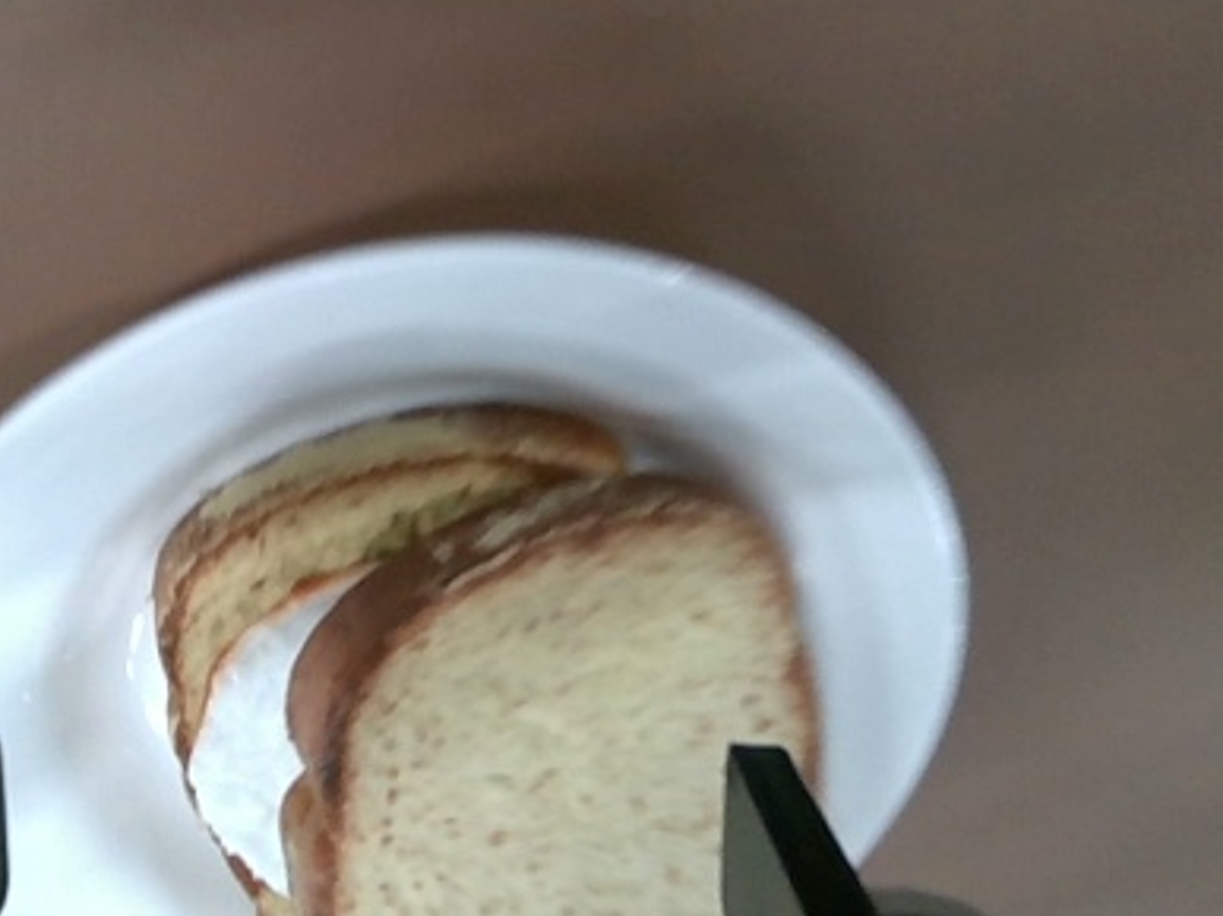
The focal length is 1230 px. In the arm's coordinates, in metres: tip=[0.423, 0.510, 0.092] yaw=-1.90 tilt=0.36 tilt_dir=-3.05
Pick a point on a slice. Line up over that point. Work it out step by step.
Slice: at (516, 737)
Spot straight below the gripper: (332, 469)
Gap right in the image ~ 0.029 m
Gap up in the image ~ -0.042 m
Image right, in the arm's axes = (cos(yaw), sin(yaw)) = (cos(-1.90), sin(-1.90)) = (-0.323, -0.946)
Image up, in the arm's axes = (-sin(yaw), cos(yaw)) = (0.946, -0.323)
Move = gap right * image right + gap up * image up = 0.029 * (-0.323, -0.946) + (-0.042) * (0.946, -0.323) = (-0.049, -0.014) m
Target = tip + move = (0.423, 0.510) + (-0.049, -0.014) = (0.374, 0.496) m
Distance to move = sqrt((-0.049)**2 + (-0.014)**2) = 0.051 m
Lined up before moving (within 0.02 m)? 0.051 >= 0.02, so no
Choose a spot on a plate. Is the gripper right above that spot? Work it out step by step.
Plate: at (11, 623)
Spot straight below the gripper: (332, 469)
Gap right in the image ~ -0.064 m
Gap up in the image ~ -0.028 m
Image right, in the arm's axes = (cos(yaw), sin(yaw)) = (cos(-1.90), sin(-1.90)) = (-0.323, -0.946)
Image up, in the arm's axes = (-sin(yaw), cos(yaw)) = (0.946, -0.323)
Move = gap right * image right + gap up * image up = -0.064 * (-0.323, -0.946) + (-0.028) * (0.946, -0.323) = (-0.006, 0.070) m
Target = tip + move = (0.423, 0.510) + (-0.006, 0.070) = (0.417, 0.580) m
Distance to move = sqrt((-0.006)**2 + 0.070**2) = 0.070 m
Lined up (within 0.02 m)? 0.070 >= 0.02, so no
